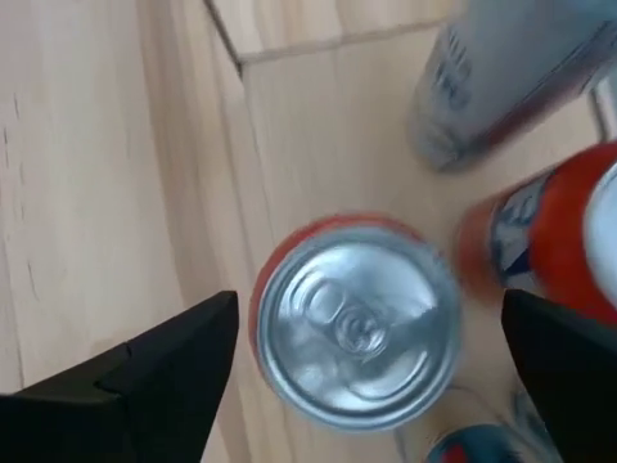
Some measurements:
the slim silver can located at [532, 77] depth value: 11.5 centimeters
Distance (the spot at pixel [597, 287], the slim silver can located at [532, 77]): 6.1 centimeters
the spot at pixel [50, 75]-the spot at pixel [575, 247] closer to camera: The spot at pixel [575, 247]
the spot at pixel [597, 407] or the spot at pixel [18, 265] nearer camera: The spot at pixel [597, 407]
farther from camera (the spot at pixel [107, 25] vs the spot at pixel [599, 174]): The spot at pixel [107, 25]
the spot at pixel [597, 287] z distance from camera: 10.8 centimeters
